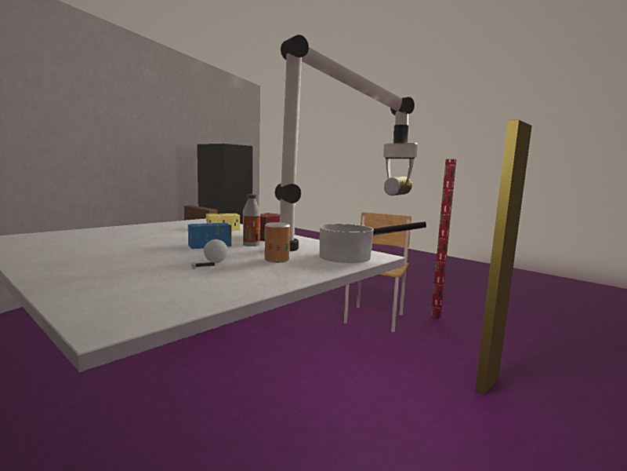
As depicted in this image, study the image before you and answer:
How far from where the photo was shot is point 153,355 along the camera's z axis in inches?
94.88

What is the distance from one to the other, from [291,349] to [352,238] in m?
1.636

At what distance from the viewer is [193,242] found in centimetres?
124.7

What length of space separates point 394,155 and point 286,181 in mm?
526

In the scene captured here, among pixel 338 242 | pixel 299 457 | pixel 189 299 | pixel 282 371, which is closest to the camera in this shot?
pixel 189 299

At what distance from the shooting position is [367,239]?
115.0cm

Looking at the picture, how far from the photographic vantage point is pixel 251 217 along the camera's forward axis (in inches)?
51.39

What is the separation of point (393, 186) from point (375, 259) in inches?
16.60

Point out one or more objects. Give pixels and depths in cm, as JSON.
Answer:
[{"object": "can", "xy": [397, 186], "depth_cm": 149.0}, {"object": "pot", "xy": [354, 242], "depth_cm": 112.9}, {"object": "ball", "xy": [215, 250], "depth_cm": 105.3}]

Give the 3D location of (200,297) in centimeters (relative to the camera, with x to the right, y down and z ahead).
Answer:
(-24.0, 13.0, 80.2)

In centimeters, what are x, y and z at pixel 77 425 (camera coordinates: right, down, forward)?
(-108.6, 87.6, 174.5)

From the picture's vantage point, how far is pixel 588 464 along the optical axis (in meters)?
1.624

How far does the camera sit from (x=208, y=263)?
1.029 m

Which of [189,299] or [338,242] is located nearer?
[189,299]

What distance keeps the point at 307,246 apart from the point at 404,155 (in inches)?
21.14

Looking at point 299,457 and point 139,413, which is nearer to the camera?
point 299,457

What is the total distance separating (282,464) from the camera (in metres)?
1.563

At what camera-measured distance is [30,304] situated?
2.398ft
